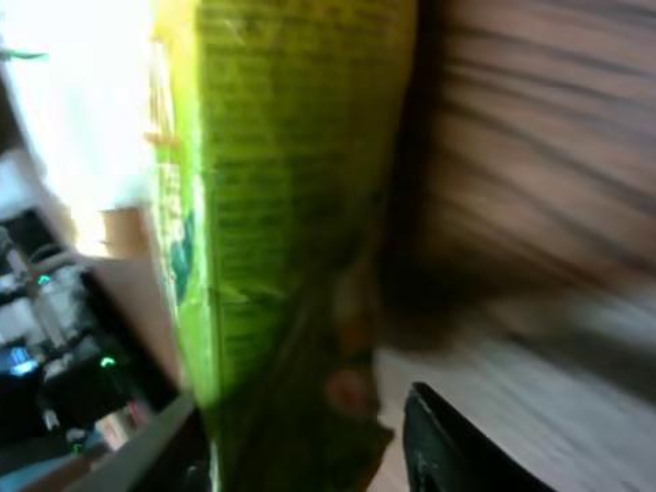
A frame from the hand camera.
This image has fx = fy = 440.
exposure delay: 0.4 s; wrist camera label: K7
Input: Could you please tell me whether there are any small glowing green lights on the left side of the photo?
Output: Yes, there are.
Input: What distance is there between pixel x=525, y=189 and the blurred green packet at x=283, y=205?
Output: about 4.4 centimeters
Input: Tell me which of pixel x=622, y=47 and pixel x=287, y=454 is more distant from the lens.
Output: pixel x=287, y=454
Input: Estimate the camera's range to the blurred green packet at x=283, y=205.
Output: about 7.1 centimeters
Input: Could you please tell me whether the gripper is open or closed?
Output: Open, around the packet
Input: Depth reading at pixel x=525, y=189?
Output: about 8.1 centimeters
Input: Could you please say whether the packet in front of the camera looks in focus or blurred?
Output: The packet looks blurred.
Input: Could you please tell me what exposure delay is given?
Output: 0.4 s
